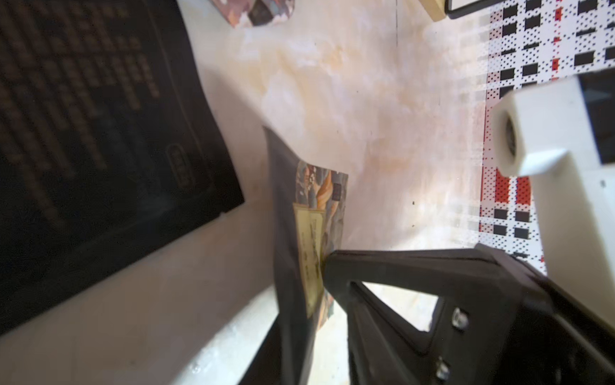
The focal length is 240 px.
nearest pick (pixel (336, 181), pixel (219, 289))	Pixel (219, 289)
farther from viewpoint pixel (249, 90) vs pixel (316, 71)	Pixel (316, 71)
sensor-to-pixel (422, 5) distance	7.9 inches
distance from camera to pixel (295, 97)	4.3 inches
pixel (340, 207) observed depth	5.4 inches
